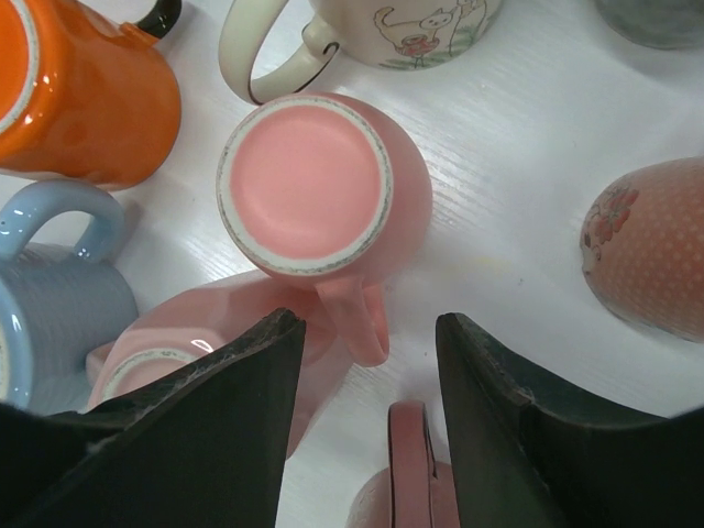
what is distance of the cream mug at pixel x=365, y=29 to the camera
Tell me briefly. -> In camera coordinates, the cream mug at pixel x=365, y=29 has a depth of 0.198 meters.
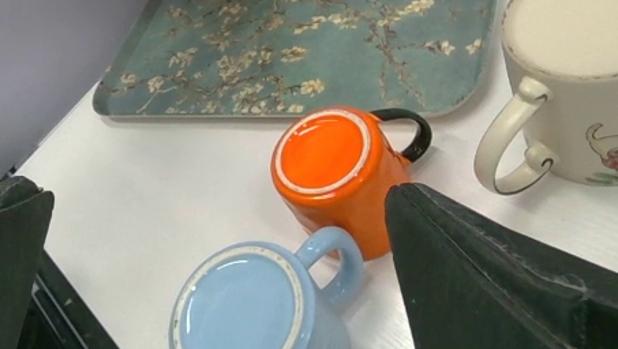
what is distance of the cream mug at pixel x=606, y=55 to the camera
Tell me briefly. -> In camera coordinates, the cream mug at pixel x=606, y=55 has a depth of 0.336 meters.
